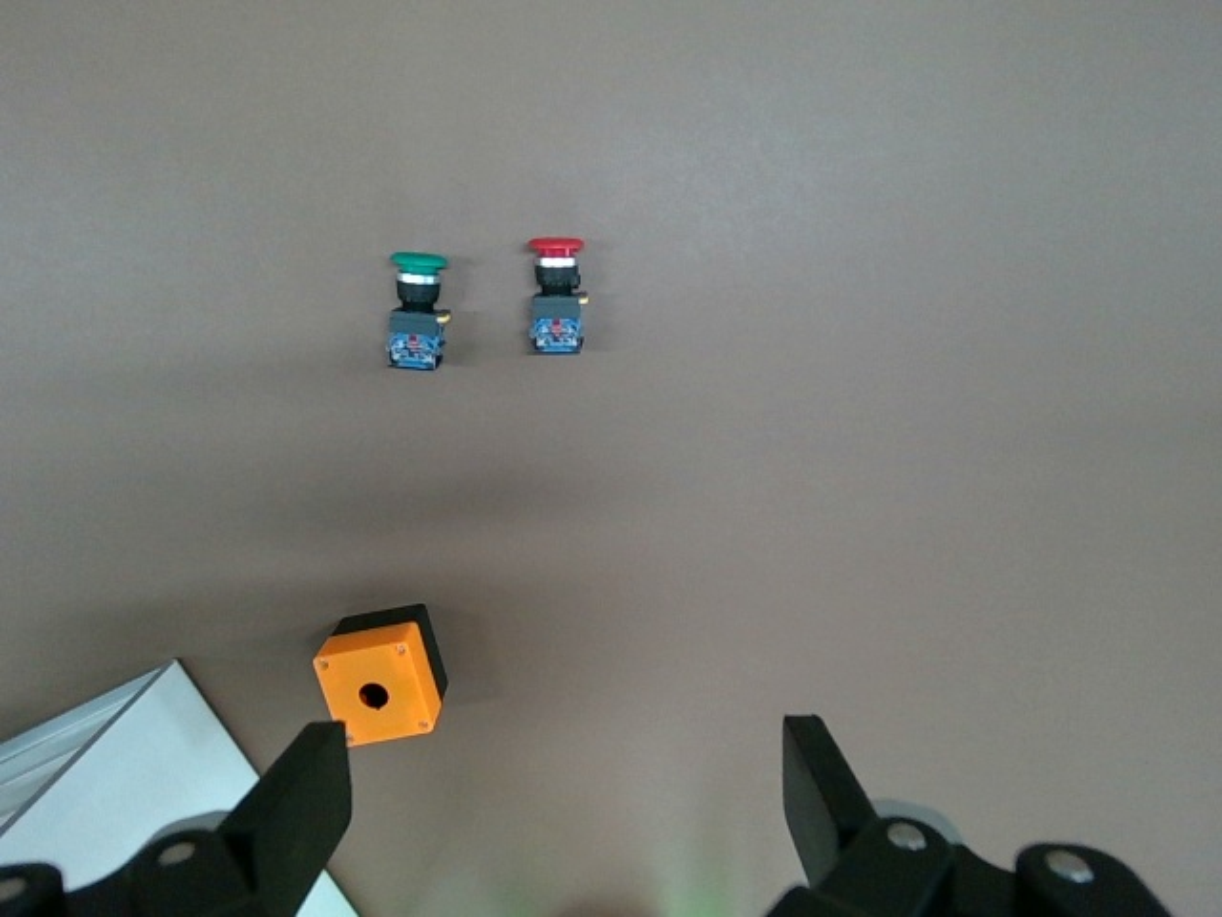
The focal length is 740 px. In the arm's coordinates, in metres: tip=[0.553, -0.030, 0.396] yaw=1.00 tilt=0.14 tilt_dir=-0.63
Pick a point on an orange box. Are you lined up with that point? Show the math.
Orange box: pixel (379, 669)
Spot straight below the gripper: (599, 405)
Error right in the picture ≈ -0.163 m
Error up in the picture ≈ -0.182 m
Picture right, in the arm's axes = (cos(yaw), sin(yaw)) = (cos(1.00), sin(1.00)) = (0.540, 0.841)
Picture up, in the arm's axes = (-sin(yaw), cos(yaw)) = (-0.841, 0.540)
Move = error right × picture right + error up × picture up = -0.163 × (0.540, 0.841) + (-0.182) × (-0.841, 0.540) = (0.065, -0.235) m
Goal = tip + move = (0.553, -0.030) + (0.065, -0.235) = (0.618, -0.265) m
Distance to move = √(0.065² + (-0.235)²) = 0.244 m
Lined up (within 0.02 m)? 0.244 ≥ 0.02, so no
